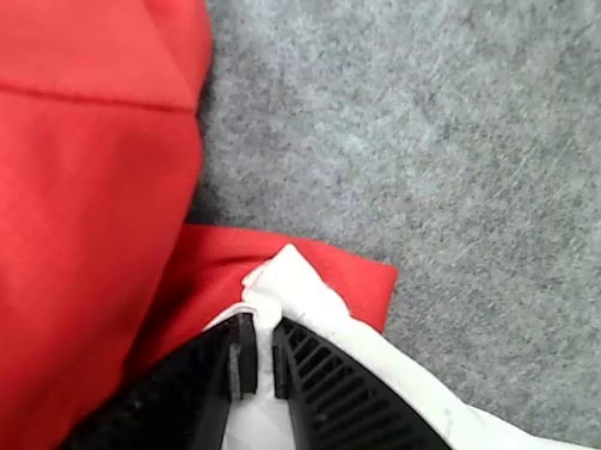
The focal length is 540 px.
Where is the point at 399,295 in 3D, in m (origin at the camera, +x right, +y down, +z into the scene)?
(0.022, 0.016, 0.121)

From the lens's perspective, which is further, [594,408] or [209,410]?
[594,408]

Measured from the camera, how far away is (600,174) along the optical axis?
126mm

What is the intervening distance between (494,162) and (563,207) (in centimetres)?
2.0

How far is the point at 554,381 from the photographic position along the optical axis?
129 mm

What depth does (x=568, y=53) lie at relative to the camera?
12.1 centimetres

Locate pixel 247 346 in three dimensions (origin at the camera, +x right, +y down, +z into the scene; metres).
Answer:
(-0.011, 0.026, 0.115)

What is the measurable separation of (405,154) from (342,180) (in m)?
0.01

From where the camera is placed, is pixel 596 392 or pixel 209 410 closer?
pixel 209 410

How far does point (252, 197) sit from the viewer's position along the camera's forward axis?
114 millimetres

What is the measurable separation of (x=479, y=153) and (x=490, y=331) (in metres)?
0.04

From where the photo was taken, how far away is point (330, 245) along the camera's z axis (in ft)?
0.39

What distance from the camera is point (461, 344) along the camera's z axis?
0.12 m

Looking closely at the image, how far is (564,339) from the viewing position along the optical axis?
0.421 ft

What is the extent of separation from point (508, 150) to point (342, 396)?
65 mm

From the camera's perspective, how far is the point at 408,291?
12.1 cm

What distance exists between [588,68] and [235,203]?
0.08m

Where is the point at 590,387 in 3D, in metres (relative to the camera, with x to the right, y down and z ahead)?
(0.069, 0.038, 0.131)

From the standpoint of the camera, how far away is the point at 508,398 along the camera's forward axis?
0.419 ft

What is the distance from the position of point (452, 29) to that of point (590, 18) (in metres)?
0.03
